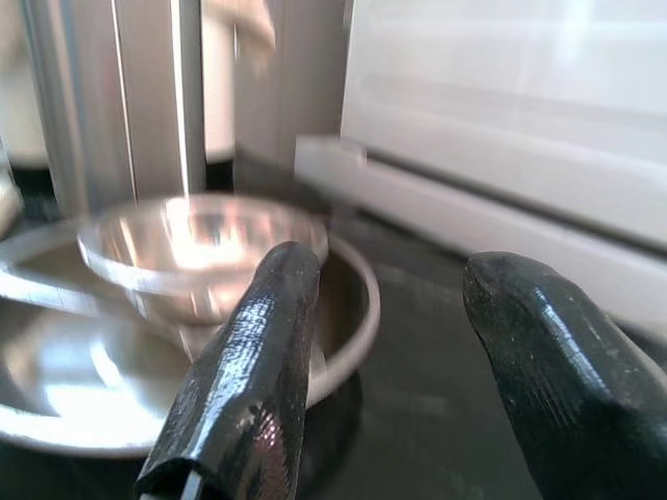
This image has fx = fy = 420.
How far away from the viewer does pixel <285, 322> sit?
Roughly 6.6 centimetres.
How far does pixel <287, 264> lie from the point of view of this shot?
Roughly 8.4 centimetres.
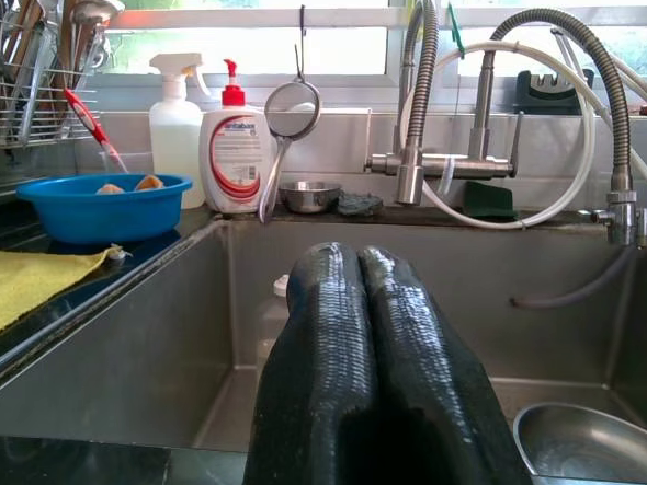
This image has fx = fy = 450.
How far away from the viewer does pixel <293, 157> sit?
Roughly 60.7 centimetres.
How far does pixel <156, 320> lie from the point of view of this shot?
Roughly 38.8 centimetres.
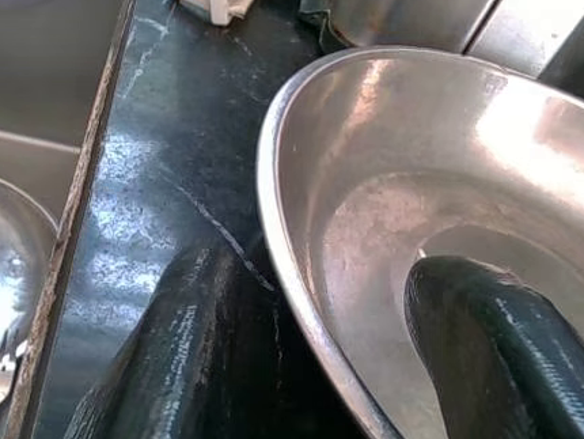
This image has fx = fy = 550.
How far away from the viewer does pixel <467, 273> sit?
Roughly 8.6 centimetres.
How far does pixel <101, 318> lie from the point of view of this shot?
Roughly 11.5 centimetres.
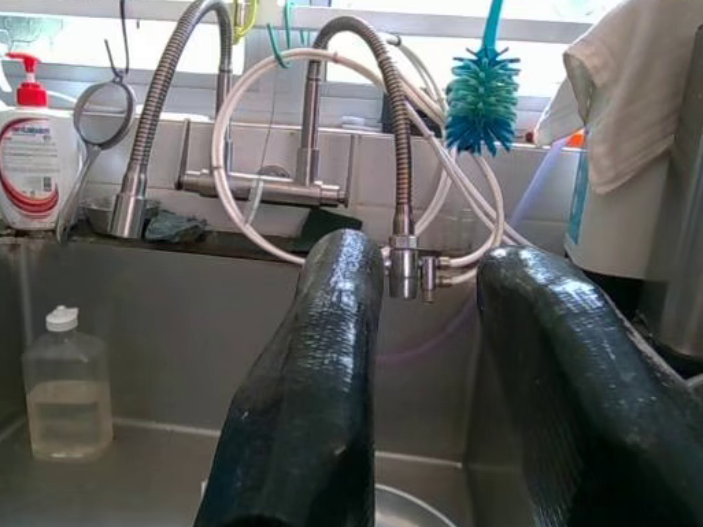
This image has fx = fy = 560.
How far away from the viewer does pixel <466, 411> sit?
Roughly 59.1 centimetres.
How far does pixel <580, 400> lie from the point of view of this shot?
Roughly 6.1 centimetres.
